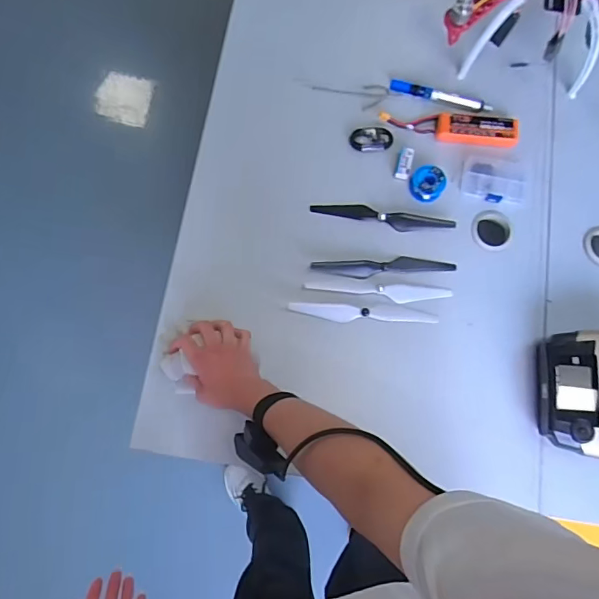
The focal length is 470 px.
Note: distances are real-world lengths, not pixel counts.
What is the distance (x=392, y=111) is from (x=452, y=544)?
28.14 inches

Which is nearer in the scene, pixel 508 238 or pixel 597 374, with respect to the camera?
pixel 597 374

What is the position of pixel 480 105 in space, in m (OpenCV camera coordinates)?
(0.310, -0.332, 0.807)

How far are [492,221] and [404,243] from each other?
158 millimetres

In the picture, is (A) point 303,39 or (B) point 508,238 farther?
(A) point 303,39

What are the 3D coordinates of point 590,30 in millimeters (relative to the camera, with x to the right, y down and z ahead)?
(457, -424, 742)

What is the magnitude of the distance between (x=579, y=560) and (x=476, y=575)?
0.180 ft

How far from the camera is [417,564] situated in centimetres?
29.4

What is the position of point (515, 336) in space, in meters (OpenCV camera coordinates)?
(0.337, 0.058, 0.736)

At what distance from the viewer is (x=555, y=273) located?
76.1 centimetres

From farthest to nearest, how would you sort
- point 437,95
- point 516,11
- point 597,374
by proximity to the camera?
point 437,95, point 516,11, point 597,374

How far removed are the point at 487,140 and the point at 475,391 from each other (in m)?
0.419

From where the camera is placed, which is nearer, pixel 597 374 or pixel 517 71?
pixel 597 374

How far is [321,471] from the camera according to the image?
432mm

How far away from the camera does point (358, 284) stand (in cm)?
74.6

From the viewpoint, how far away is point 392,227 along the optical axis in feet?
2.533

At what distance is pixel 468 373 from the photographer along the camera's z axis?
2.400 feet

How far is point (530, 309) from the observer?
0.751 m

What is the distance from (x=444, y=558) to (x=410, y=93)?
2.485 ft

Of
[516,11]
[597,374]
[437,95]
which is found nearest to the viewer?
[597,374]

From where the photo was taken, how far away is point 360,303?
2.412ft

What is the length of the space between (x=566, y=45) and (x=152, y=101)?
1.294 m

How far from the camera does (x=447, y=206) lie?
0.790 meters
